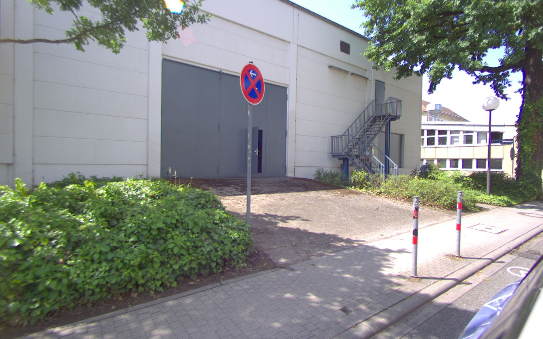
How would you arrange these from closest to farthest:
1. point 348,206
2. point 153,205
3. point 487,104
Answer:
point 153,205 < point 348,206 < point 487,104

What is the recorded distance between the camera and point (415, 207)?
8.26m

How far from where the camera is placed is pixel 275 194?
27.5ft

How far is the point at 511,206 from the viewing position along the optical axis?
9631mm

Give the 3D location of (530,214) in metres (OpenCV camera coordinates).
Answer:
(7.70, 1.35, 8.23)

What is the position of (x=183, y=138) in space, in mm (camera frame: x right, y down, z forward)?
(-3137, -978, 10416)

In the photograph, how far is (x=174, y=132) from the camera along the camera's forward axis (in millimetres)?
10203

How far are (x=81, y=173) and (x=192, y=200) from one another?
569cm

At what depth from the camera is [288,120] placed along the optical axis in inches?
525

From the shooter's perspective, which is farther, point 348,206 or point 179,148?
point 179,148

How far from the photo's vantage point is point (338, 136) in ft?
48.2

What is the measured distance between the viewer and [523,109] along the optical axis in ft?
40.3

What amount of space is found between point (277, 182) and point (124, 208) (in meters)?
7.05

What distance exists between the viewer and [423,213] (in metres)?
7.49

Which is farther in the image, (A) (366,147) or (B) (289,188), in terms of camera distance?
(A) (366,147)

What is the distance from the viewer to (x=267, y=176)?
12.6 m

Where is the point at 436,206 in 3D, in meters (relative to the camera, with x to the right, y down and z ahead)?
(4.98, 1.16, 8.31)

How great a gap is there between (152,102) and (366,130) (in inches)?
455

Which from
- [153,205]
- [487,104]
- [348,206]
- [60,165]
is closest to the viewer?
[153,205]

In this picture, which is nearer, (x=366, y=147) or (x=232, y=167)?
(x=232, y=167)

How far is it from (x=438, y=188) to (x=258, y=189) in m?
5.55

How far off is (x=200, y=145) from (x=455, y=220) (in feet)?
27.9

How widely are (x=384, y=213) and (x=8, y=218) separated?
7.27 meters
